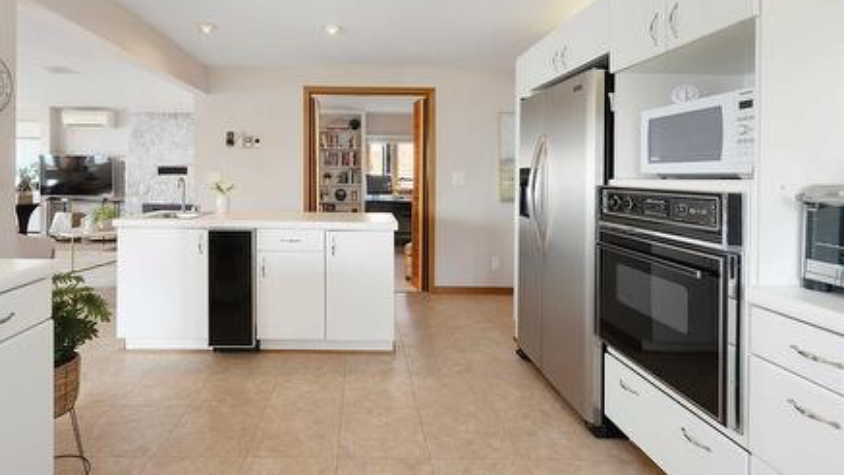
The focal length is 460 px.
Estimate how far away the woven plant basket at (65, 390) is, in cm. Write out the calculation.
Edges: (76, 353), (56, 418)
Actual size ≈ 26.2 cm
Size in the image = √((76 - 56)² + (418 - 353)²) = 68 px
Depth = focal length × actual size / size in the image = 460 × 26.2 / 68 = 177.2 cm
